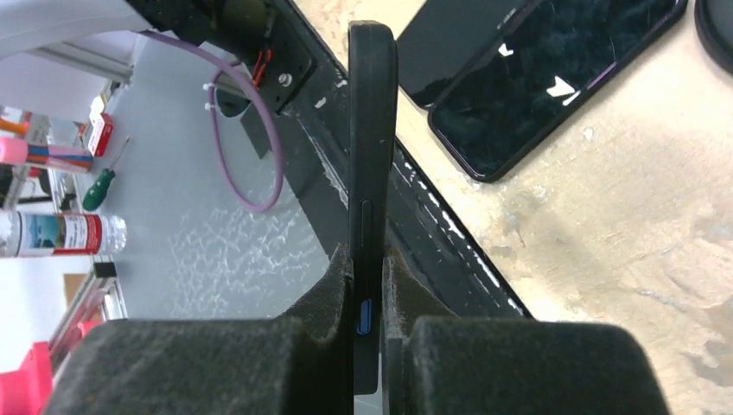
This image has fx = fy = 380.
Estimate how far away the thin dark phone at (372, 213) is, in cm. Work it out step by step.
Physical span ≈ 10.4 cm
Opposite edges: (372, 22), (372, 392)
Span in the image = 392 - 22 = 370 px
Distance from the camera = focal length × physical span / span in the image = 380 × 10.4 / 370 = 10.7 cm
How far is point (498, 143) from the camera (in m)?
0.247
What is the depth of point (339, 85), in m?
0.347
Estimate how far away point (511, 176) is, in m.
0.251
